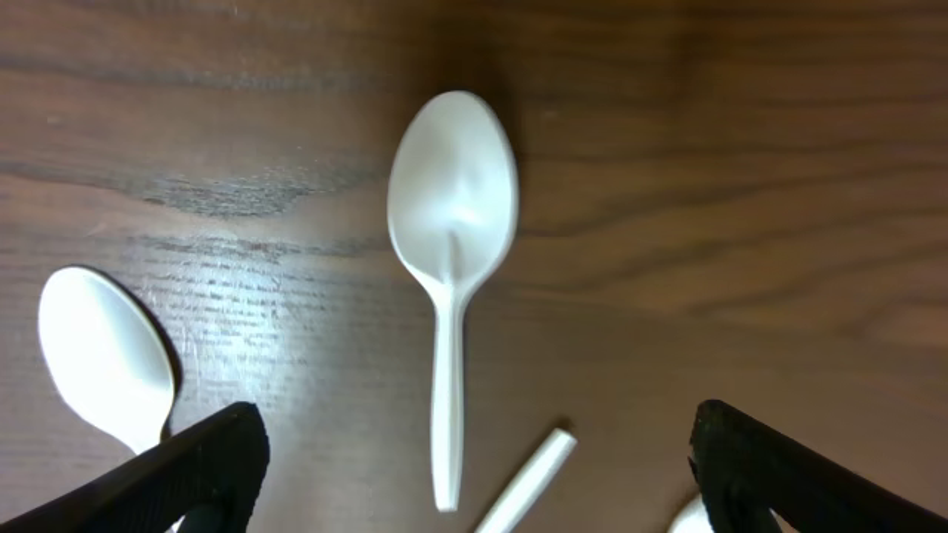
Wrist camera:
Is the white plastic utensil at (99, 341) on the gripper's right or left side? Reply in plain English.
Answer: Left, that's it.
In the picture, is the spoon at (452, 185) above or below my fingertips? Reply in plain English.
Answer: The spoon at (452, 185) appears above the fingertips in the picture.
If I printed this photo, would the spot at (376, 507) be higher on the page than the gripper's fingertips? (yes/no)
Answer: No.
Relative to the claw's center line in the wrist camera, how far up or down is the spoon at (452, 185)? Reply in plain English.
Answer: I'd say 3 cm up.
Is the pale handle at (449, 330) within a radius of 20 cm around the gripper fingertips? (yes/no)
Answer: Yes.
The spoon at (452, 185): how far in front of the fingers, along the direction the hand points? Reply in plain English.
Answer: 7 cm along the approach axis.
